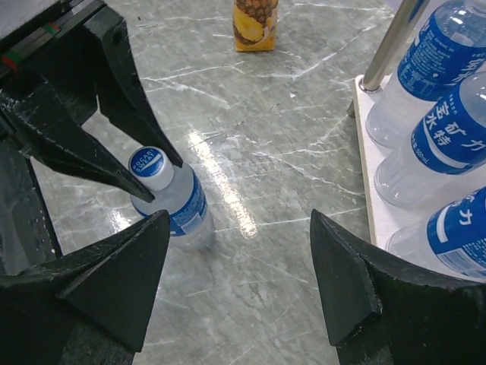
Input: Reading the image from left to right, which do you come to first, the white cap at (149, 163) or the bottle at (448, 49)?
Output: the white cap
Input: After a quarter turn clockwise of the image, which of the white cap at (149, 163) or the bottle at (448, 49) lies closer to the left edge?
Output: the white cap
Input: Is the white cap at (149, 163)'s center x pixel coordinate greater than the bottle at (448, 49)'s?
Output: no
